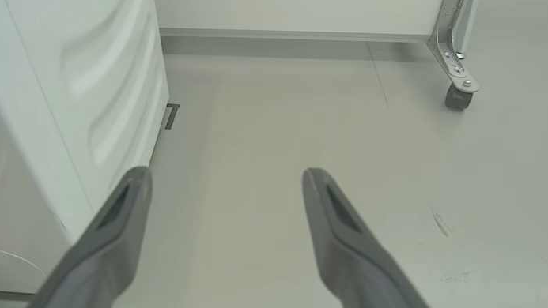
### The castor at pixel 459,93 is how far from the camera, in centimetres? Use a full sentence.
In this image, the depth of the castor at pixel 459,93 is roughly 80.0 centimetres.

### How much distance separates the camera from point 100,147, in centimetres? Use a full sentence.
Point 100,147 appears at a camera distance of 41.9 centimetres.

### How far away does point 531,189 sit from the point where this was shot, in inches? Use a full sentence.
Point 531,189 lies at roughly 26.5 inches from the camera.

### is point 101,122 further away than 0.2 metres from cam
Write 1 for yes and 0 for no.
1

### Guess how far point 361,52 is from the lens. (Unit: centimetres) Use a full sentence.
From where the picture was taken, point 361,52 is about 99.5 centimetres away.

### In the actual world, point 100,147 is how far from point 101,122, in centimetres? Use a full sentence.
The straight-line distance between point 100,147 and point 101,122 is 2.9 centimetres.

